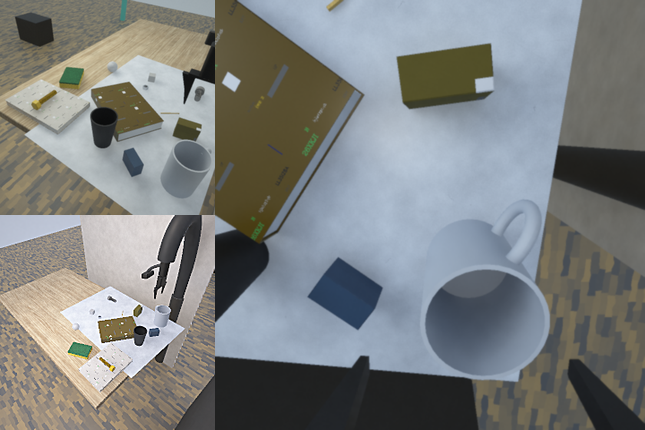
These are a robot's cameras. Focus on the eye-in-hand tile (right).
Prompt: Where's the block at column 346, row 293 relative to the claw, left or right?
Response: left

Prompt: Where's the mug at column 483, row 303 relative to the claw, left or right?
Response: right

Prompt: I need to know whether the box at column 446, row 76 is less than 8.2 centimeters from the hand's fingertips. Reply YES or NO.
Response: NO.

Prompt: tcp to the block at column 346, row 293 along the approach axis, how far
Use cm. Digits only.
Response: 14.5

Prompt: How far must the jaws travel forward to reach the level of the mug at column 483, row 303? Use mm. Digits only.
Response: 167

